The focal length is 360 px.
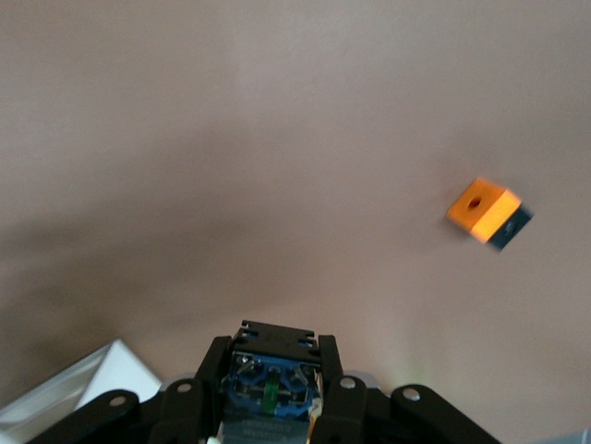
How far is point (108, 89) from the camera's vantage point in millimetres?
466

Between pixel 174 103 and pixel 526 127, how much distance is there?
0.516 metres

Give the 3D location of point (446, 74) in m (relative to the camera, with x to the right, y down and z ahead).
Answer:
(0.208, -0.208, 0.497)

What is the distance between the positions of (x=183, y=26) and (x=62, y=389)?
1.936ft

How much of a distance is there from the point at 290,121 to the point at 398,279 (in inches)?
12.68

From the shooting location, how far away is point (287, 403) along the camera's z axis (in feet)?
0.427

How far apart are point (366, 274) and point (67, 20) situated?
547 millimetres

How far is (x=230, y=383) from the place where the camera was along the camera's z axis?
0.134 metres

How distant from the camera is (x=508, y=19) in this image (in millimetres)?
478

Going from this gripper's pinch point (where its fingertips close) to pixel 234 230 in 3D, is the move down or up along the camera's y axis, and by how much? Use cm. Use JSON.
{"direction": "up", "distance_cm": 4.8}

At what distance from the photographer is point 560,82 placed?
51.4 cm

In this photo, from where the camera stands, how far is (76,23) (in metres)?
0.436

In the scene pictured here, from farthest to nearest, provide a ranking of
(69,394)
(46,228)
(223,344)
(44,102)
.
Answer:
(69,394)
(46,228)
(44,102)
(223,344)

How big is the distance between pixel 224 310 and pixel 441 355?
424 millimetres

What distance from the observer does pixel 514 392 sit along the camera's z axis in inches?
29.21

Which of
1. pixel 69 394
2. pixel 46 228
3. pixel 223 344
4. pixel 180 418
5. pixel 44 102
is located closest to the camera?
pixel 180 418

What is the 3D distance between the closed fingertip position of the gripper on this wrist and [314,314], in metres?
0.475

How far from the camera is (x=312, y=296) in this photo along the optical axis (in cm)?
61.1

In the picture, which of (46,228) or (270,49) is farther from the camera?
(46,228)

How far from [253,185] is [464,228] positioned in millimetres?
353

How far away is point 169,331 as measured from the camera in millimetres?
611

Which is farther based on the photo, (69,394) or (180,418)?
(69,394)

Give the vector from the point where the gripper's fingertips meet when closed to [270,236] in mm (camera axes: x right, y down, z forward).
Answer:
(-33, -40, 400)

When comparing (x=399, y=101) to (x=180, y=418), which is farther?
(x=399, y=101)

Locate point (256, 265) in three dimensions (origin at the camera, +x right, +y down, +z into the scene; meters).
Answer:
(-0.067, 0.069, 0.581)

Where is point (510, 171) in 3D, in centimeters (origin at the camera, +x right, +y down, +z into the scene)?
(33.5, -8.2, 55.9)

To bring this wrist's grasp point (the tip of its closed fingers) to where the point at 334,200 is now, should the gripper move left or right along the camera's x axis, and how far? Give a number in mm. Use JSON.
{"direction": "right", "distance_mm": 68}
